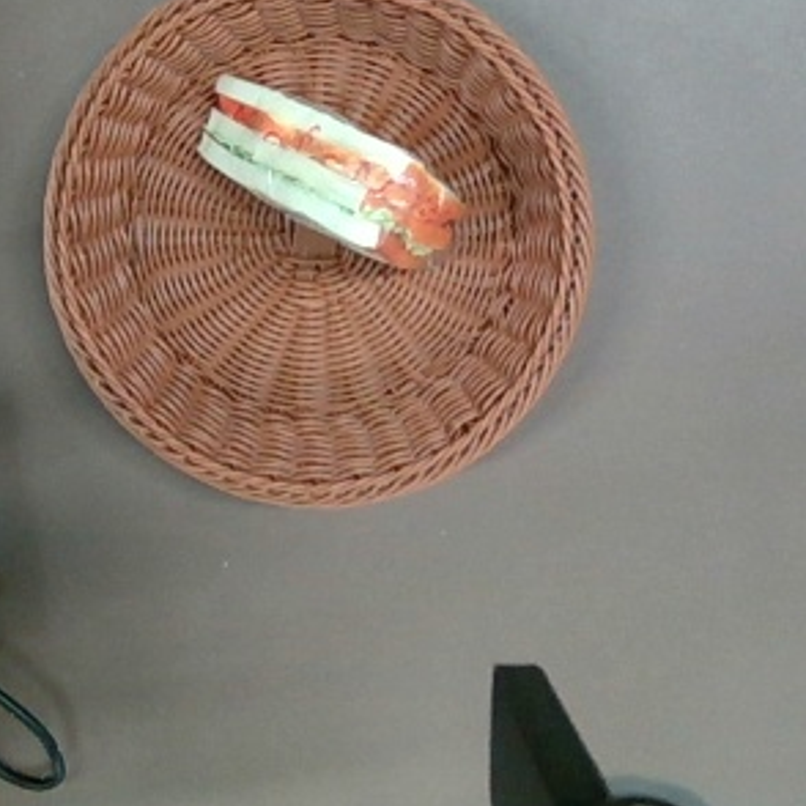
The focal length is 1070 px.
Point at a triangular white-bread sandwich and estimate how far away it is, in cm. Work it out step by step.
Location: (357, 187)
Opposite edges: (304, 221), (352, 125)
Apparent span = √((352 - 304)² + (221 - 125)²) = 107 px
Real span ≈ 5.1 cm
Distance from the camera = focal length · real span / apparent span = 1070 · 5.1 / 107 = 51.0 cm
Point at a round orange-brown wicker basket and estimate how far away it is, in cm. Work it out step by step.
Location: (294, 368)
Opposite edges: (124, 40), (509, 426)
Apparent span = √((509 - 124)² + (426 - 40)²) = 545 px
Real span ≈ 29.0 cm
Distance from the camera = focal length · real span / apparent span = 1070 · 29.0 / 545 = 56.9 cm
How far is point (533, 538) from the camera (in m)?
0.64
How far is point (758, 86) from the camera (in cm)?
60.1
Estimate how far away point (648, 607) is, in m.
0.64
